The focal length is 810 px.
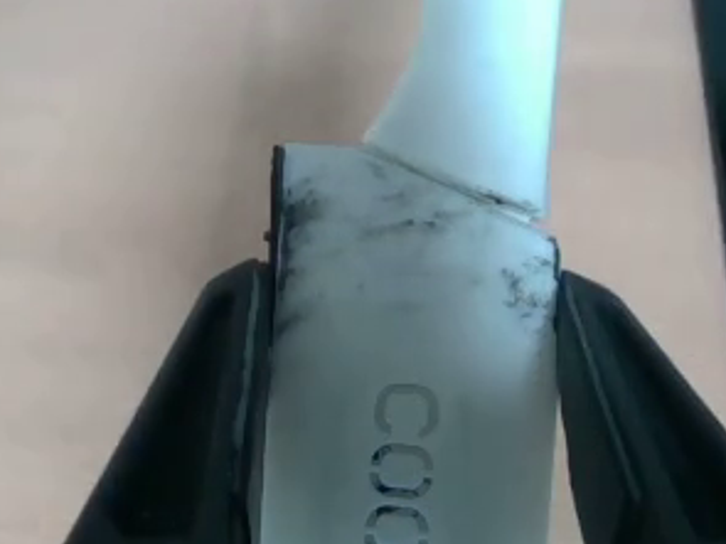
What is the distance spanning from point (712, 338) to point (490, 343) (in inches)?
8.54

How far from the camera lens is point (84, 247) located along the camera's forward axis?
0.329 metres

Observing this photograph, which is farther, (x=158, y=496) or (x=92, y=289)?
(x=92, y=289)

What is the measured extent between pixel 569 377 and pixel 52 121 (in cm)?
30.2

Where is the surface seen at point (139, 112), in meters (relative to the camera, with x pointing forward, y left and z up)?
(0.363, 0.100, 0.071)

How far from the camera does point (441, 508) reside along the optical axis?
122 mm

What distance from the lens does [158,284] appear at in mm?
321

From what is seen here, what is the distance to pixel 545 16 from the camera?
138mm

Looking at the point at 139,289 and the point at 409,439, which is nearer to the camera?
the point at 409,439

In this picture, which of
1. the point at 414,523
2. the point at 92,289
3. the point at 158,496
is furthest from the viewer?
the point at 92,289

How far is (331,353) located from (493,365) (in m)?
0.026

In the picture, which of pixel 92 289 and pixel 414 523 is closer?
pixel 414 523

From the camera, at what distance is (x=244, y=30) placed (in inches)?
15.23

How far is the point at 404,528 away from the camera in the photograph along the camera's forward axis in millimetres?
121

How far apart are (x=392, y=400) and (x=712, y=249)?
24.8 centimetres

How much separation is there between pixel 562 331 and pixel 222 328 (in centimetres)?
5.3

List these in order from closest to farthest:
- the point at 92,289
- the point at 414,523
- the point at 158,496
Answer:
the point at 158,496 → the point at 414,523 → the point at 92,289

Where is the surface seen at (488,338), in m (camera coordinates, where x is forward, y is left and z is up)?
(0.127, -0.020, -0.011)

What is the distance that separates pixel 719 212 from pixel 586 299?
0.787 feet

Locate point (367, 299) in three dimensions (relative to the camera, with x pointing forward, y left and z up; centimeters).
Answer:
(12.7, -0.1, -0.4)

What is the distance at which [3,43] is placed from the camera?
0.380 m

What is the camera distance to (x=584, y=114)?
0.362m

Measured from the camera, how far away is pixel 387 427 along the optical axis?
4.86 inches
